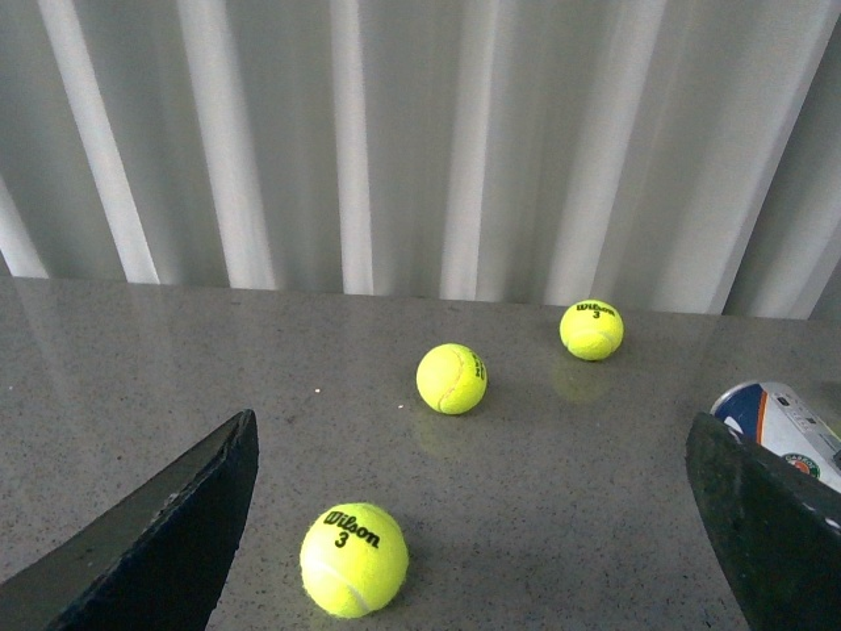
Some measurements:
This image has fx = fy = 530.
lateral delta fingertips to the tennis ball @ (355,555) Answer: left by 2 inches
vertical gripper-frame offset to the tennis ball @ (355,555)? Answer: down by 8 inches
How far does the can @ (764,410) sit to either side of the jaws? Answer: right by 9 inches
Please estimate how far the tennis ball @ (355,555) lies ahead of the gripper tips along its pointing axis. Answer: 5 inches
